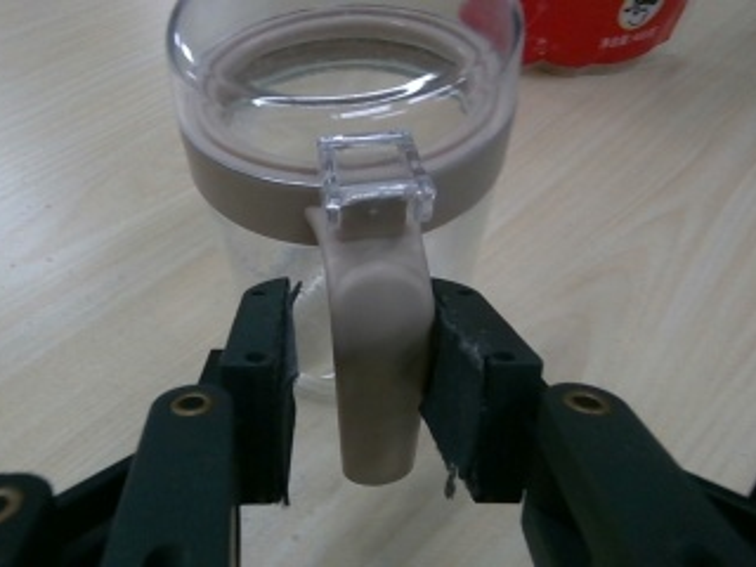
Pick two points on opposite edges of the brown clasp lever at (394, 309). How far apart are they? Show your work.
Real size ≈ 1.8 cm
Opposite edges: (330, 308), (434, 310)
Size in the image = √((434 - 330)² + (310 - 308)²) = 104 px
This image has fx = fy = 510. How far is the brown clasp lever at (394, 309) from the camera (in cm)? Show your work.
Depth = focal length · real size / size in the image = 510 · 1.8 / 104 = 8.8 cm
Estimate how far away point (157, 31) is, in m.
0.346
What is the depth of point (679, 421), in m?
0.161
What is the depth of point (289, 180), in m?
0.101
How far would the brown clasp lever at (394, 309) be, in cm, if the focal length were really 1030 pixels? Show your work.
Depth = focal length · real size / size in the image = 1030 · 1.8 / 104 = 17.8 cm
